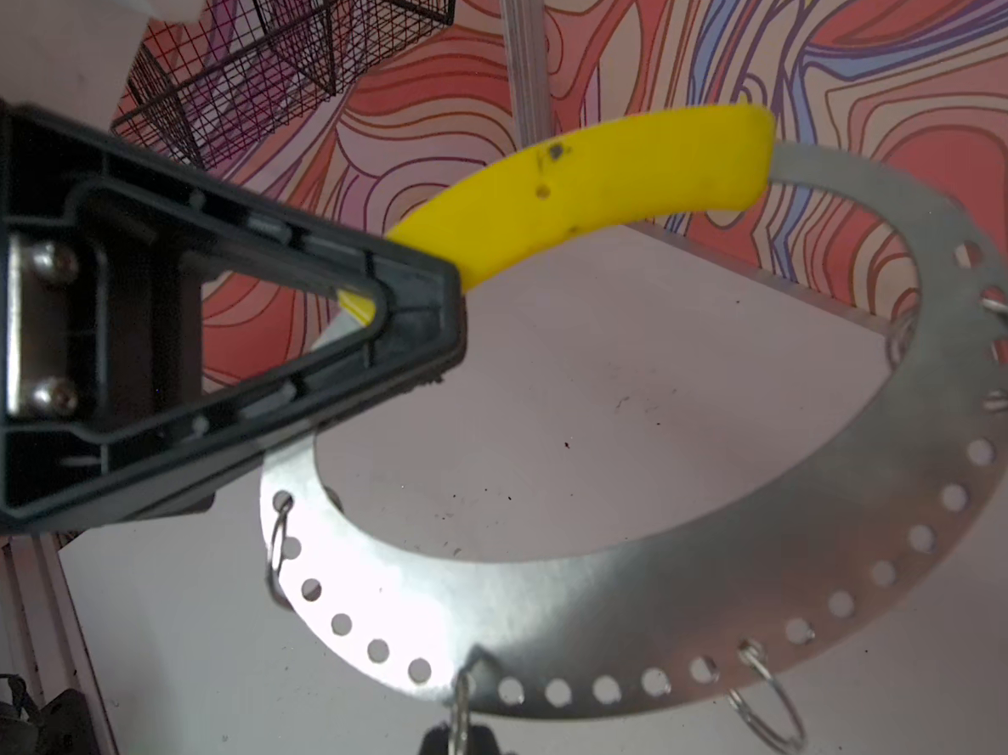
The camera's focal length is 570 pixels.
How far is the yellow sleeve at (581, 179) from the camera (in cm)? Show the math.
True size ≈ 1.7 cm
Edges: (568, 134), (596, 231)
Apparent size = √((596 − 568)² + (231 − 134)²) = 101 px
Depth = focal length × true size ÷ apparent size = 570 × 1.7 ÷ 101 = 9.6 cm
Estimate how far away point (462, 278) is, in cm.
10.5
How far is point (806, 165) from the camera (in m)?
0.098
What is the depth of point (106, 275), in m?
0.101
